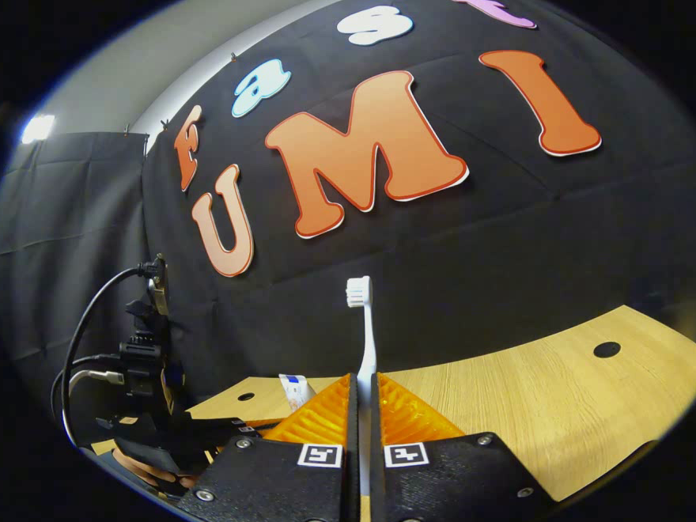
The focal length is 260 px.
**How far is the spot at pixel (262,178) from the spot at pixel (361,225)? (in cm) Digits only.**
29

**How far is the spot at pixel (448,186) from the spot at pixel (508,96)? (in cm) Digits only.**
25

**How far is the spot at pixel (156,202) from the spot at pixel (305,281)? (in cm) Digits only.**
91

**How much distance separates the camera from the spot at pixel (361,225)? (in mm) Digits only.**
475

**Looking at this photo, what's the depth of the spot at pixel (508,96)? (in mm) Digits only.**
284

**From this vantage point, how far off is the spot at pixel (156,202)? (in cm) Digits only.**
87

